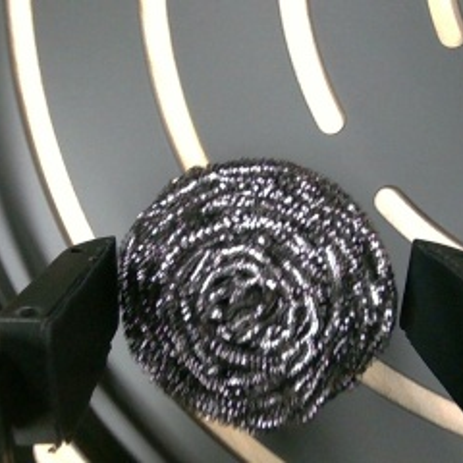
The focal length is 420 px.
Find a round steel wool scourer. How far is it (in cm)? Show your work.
Location: (257, 290)
Edge pixels: (160, 386), (348, 198)
Apparent size = √((348 - 160)² + (386 - 198)²) = 266 px
True size ≈ 5.3 cm
Depth = focal length × true size / apparent size = 420 × 5.3 / 266 = 8.4 cm
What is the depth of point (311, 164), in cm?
12.1
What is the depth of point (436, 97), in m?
0.12
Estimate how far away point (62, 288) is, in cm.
7.2
